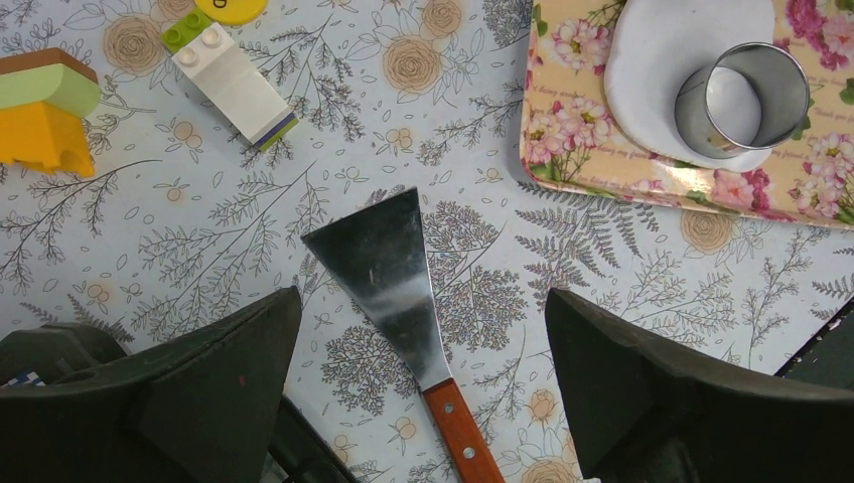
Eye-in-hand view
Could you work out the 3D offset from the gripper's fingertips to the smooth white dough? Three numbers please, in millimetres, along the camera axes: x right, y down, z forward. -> (171, -164, 146)
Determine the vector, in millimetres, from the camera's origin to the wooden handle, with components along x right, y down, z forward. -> (26, 131, 273)
